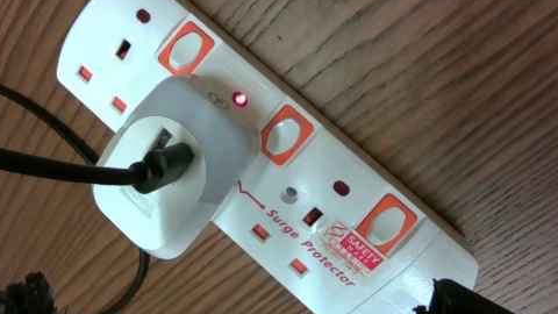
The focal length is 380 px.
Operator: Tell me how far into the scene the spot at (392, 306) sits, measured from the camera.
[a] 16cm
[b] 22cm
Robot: a
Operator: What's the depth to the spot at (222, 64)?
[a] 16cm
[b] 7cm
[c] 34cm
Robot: a
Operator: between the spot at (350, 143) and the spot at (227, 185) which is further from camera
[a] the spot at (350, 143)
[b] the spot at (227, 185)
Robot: a
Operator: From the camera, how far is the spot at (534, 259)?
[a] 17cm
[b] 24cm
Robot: a
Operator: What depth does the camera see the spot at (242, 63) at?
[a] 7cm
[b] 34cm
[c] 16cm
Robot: c
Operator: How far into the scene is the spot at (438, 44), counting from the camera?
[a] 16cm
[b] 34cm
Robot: a
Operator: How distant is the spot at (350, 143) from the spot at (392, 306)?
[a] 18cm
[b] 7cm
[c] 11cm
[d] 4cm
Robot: b
